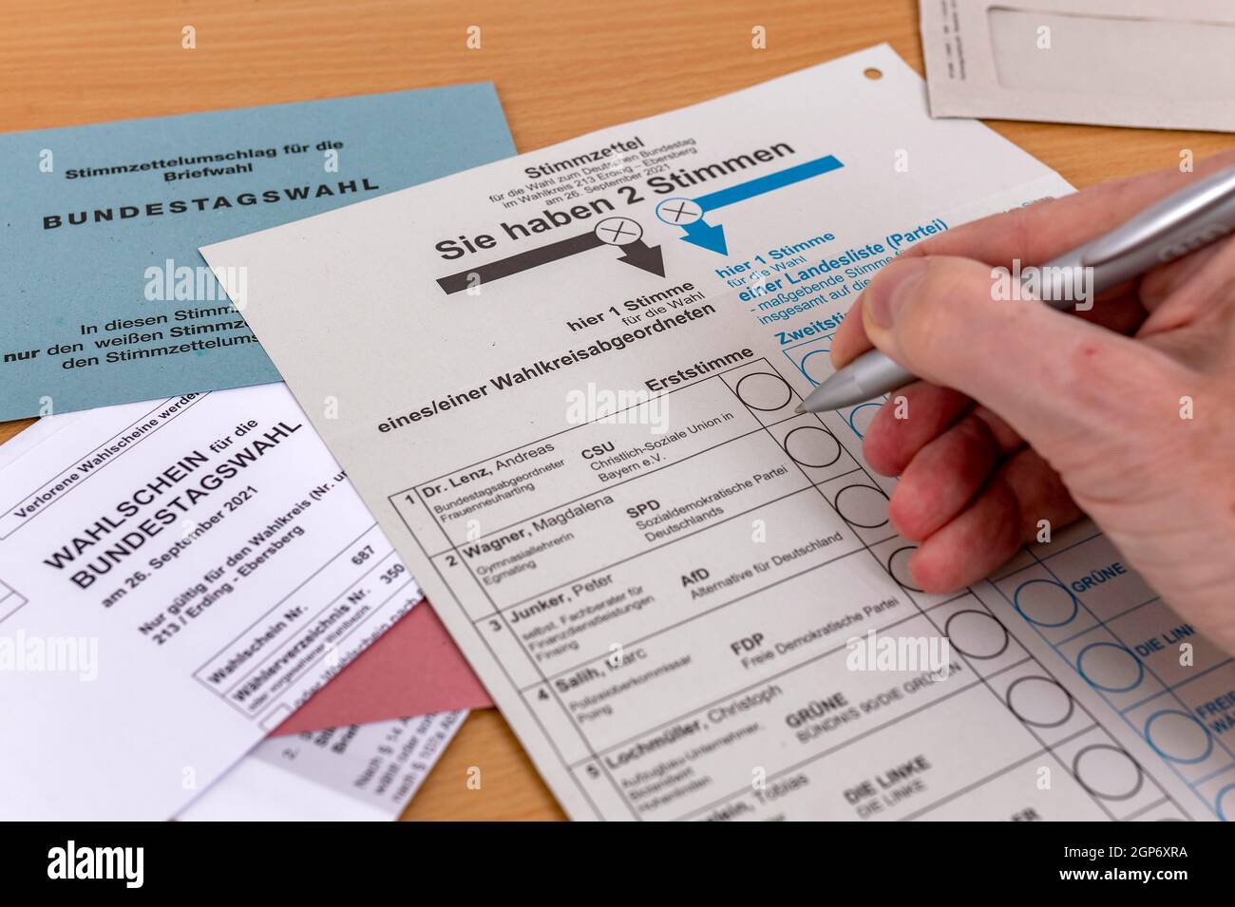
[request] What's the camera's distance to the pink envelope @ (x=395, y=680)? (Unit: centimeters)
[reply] Relative to the camera, the pink envelope @ (x=395, y=680) sits at a depth of 41.1 centimeters.
